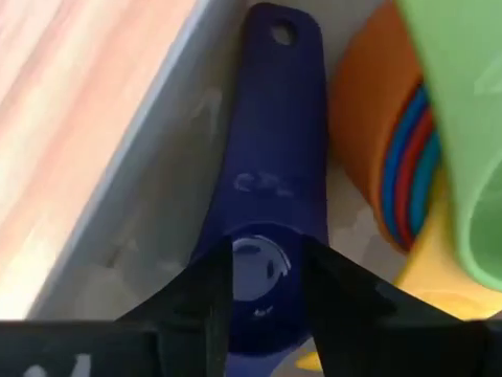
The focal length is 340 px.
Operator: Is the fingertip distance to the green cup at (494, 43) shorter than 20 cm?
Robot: yes
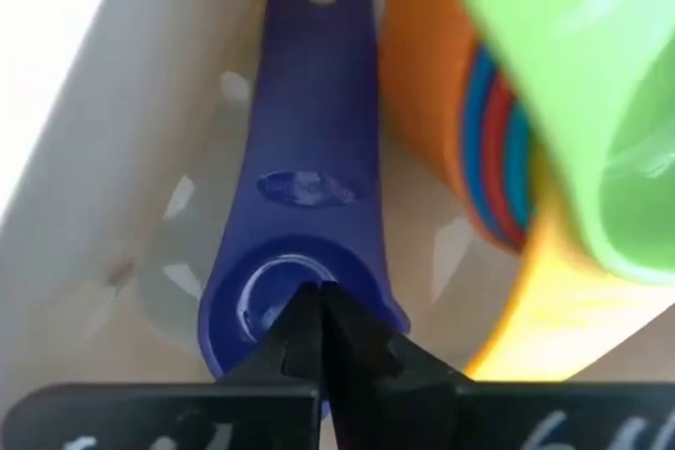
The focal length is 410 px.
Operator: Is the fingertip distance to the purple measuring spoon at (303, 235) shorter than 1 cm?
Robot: no
